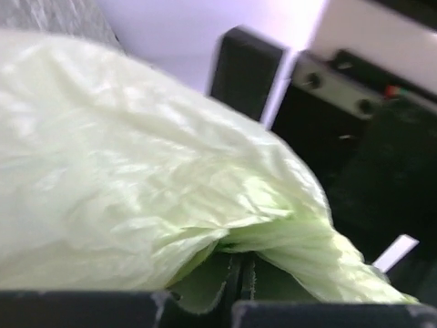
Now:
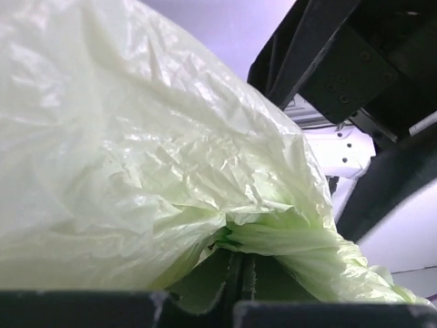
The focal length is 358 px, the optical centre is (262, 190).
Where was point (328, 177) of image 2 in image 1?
hidden
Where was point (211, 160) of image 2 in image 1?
[200, 178]
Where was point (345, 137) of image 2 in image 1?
hidden
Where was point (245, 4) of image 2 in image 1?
hidden
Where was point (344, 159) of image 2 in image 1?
hidden
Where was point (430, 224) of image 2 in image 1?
out of view
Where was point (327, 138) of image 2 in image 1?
hidden
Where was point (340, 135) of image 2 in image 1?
hidden
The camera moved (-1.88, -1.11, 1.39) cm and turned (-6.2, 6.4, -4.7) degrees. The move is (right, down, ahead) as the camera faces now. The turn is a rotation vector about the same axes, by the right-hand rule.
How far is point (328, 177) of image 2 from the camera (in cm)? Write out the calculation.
Match in image 1: hidden, so can't triangulate
Estimated depth ≈ 46.5 cm
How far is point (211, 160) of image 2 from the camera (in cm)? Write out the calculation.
Match in image 1: (200, 178)
Lens distortion: small
Corrected for the turn = (200, 178) rotated by (6.2, -6.4, 4.7) degrees = (160, 131)
Shift in x = 160 - 211 = -51 px
Pixels from centre = 160 - 262 = -102 px
Depth = (focal length * move right - pixels from centre * move ahead) / shift = (358 * (-1.88) - (-102) * 1.39) / (-51) = (-673.04 - (-141.78)) / (-51) = -531.26 / (-51) = 10.4 cm
